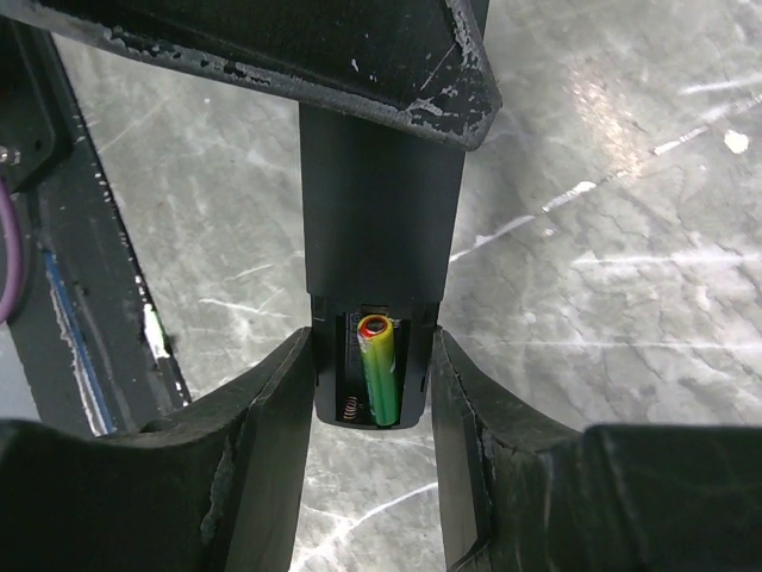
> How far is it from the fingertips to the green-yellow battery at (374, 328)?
0.016 metres.
